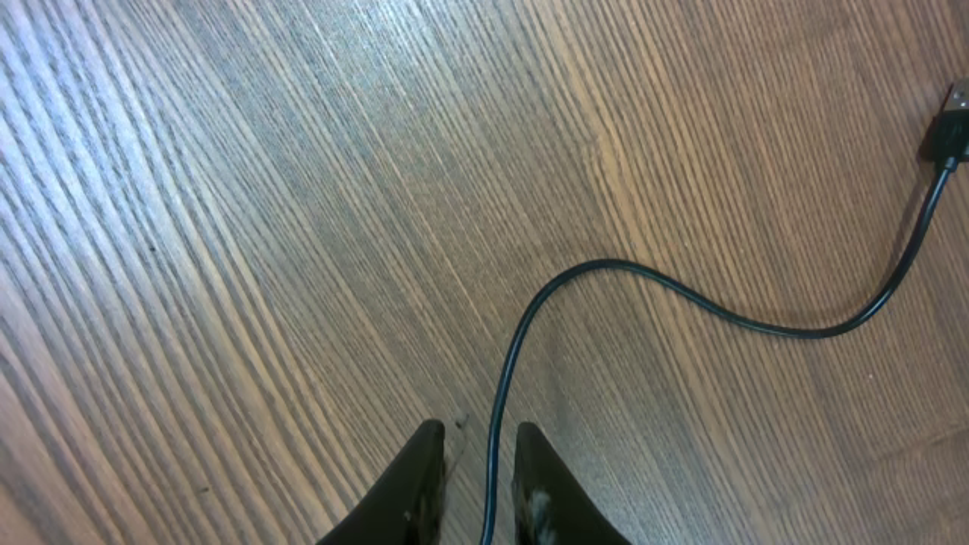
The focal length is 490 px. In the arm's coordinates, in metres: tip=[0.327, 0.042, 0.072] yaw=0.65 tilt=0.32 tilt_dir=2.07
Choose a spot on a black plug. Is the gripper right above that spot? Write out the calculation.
Black plug: at (944, 144)
Where the gripper would land: (471, 333)
Offset right in the image: about 0.167 m
Offset up in the image: about 0.071 m
Image right, in the arm's axes = (cos(yaw), sin(yaw)) = (cos(0.65), sin(0.65)) = (0.796, 0.605)
Image up, in the arm's axes = (-sin(yaw), cos(yaw)) = (-0.605, 0.796)
Move = offset right * image right + offset up * image up = 0.167 * (0.796, 0.605) + 0.071 * (-0.605, 0.796) = (0.090, 0.158) m
Target = tip + move = (0.327, 0.042) + (0.090, 0.158) = (0.417, 0.200) m
Length of the move = sqrt(0.090^2 + 0.158^2) = 0.182 m
Lined up (within 0.02 m)? 0.182 >= 0.02, so no
